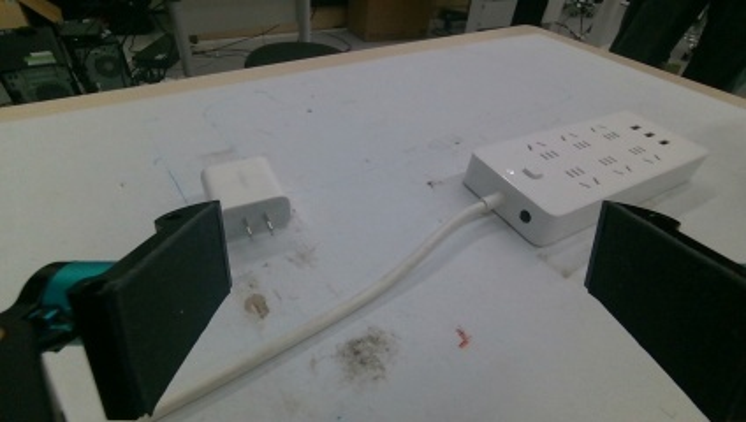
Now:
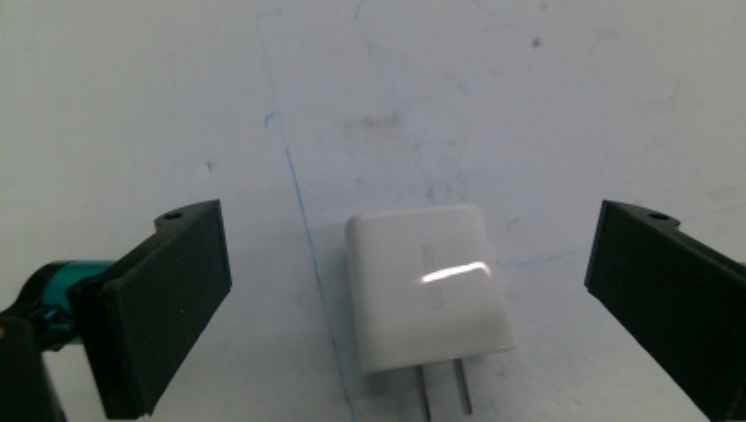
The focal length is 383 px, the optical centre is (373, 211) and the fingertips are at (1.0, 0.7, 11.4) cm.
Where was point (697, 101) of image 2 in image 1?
[397, 119]
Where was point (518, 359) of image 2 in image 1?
[306, 224]
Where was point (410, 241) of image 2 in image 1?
[231, 172]
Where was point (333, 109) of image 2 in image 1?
[194, 152]
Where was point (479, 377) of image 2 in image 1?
[284, 233]
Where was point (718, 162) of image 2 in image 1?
[408, 139]
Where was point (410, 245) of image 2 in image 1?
[231, 173]
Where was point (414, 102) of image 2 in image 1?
[241, 143]
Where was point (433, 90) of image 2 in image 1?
[252, 136]
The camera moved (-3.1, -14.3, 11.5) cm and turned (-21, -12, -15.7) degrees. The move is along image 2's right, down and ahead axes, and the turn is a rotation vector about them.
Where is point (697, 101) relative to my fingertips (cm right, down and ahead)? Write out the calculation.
In image 1: (397, 119)
Lens distortion: small
Without the rotation = (397, 119) rotated by (21, 12, 15.7) degrees = (544, -34)
Disparity in x = 544 - 697 = -153 px
Pixels from centre = 544 - 373 = 171 px
Depth = (focal length * move right - pixels from centre * move ahead) / disparity = (383 * (-3.1) - 171 * 11.5) / (-153) = (-1187.3 - 1966.5) / (-153) = -3153.8 / (-153) = 20.6 cm
Right of the camera: about 17.6 cm
Down from the camera: about -6.0 cm
From the fingertips = (right, down, depth) - fingertips = (17.6, -6.0, 20.6) - (1.0, 0.7, 11.4) = (16.6, -6.7, 9.2) cm
Between the fingers? no
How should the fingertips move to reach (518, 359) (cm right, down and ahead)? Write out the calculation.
In image 1: (306, 224)
Lens distortion: small
Without the rotation = (306, 224) rotated by (21, 12, 15.7) degrees = (404, 72)
Disparity in y = 72 - 359 = -287 px
Pixels from centre = 72 - 211 = -139 px
Depth = (focal length * move down - pixels from centre * move ahead) / disparity = (383 * (-14.3) - (-139) * 11.5) / (-287) = (-5476.9 - (-1598.5)) / (-287) = -3878.4 / (-287) = 13.5 cm
Right of the camera = (x - centre x) * depth / focal length = (518 - 373) * 13.5 / 383 = 5.1 cm
Down from the camera = (y - centre y) * depth / focal length = (359 - 211) * 13.5 / 383 = 5.2 cm
From the fingertips = (right, down, depth) - fingertips = (5.1, 5.2, 13.5) - (1.0, 0.7, 11.4) = (4.1, 4.5, 2.1) cm
Between the fingers? no
